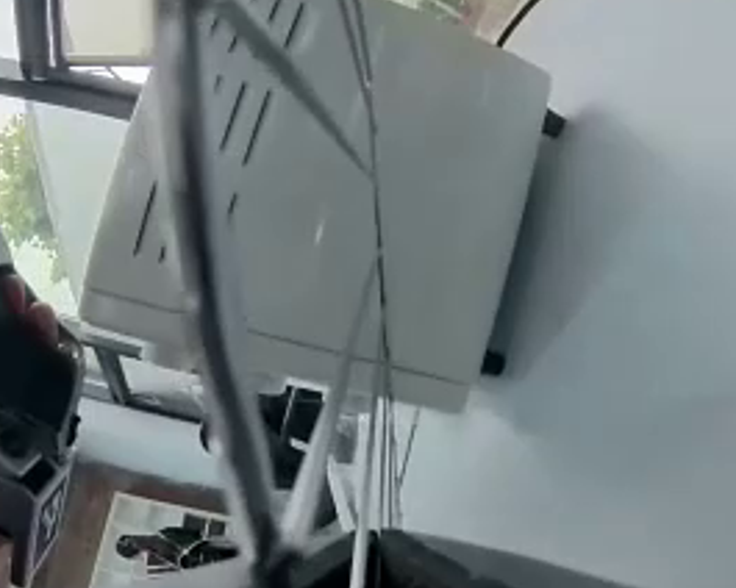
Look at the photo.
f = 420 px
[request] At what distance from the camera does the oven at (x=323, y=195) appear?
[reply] Roughly 0.243 metres from the viewpoint.
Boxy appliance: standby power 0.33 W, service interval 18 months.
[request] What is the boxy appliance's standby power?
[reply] The boxy appliance's standby power is 0.33 W.
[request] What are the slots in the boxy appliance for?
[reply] They are normally used to let air flow through and heat escape.
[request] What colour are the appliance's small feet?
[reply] Black
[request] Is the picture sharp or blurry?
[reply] Rather blurry
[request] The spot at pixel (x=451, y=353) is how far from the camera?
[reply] Maybe 0.263 metres.
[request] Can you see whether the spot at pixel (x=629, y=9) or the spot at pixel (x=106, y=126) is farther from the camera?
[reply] The spot at pixel (x=106, y=126) is further.
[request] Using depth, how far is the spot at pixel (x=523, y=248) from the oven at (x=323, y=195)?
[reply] Roughly 0.152 metres in a straight line.
